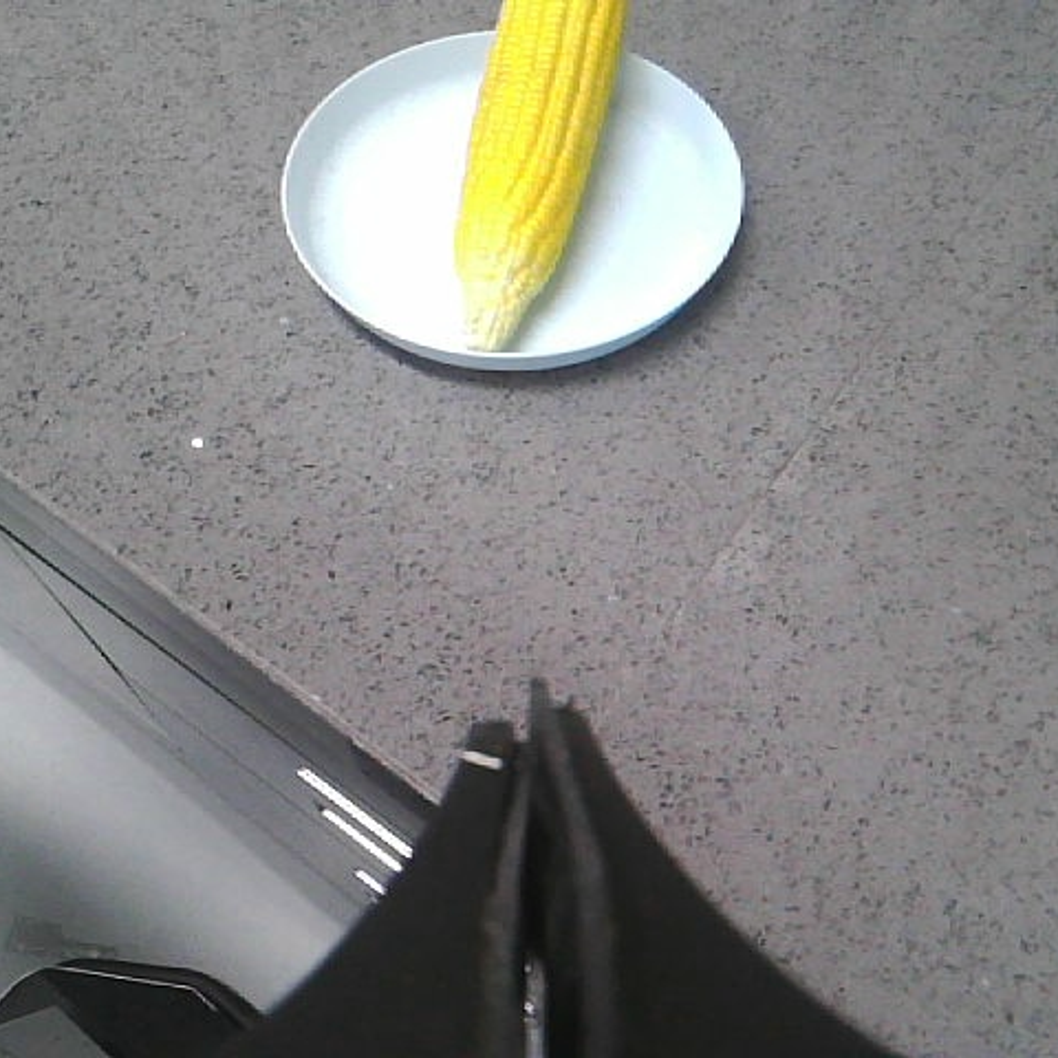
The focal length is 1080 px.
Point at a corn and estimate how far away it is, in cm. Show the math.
Location: (552, 67)
Edge pixels: (468, 154), (584, 183)
Span in the image = sqrt((584 - 468)^2 + (183 - 154)^2) = 120 px
True span ≈ 4.6 cm
Distance = focal length * true span / span in the image = 1080 * 4.6 / 120 = 41.4 cm
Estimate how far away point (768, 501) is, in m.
0.38
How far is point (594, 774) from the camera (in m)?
0.10
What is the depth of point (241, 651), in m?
0.35
